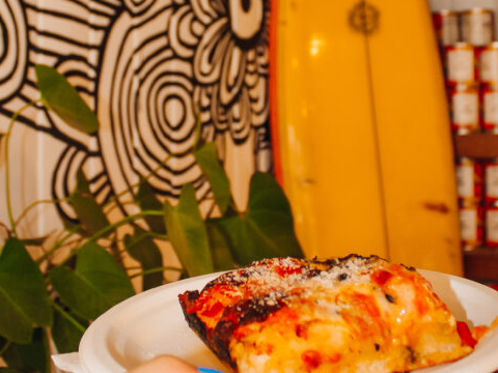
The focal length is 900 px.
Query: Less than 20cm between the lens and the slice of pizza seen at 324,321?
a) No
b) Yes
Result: a
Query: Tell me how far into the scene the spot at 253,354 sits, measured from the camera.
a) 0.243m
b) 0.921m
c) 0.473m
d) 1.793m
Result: c
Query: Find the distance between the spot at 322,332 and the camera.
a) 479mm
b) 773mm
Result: a
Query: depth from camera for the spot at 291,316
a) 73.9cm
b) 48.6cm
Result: b
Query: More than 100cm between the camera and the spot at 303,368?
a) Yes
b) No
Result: b
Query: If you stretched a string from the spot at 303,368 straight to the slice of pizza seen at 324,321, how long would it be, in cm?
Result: 2.8cm
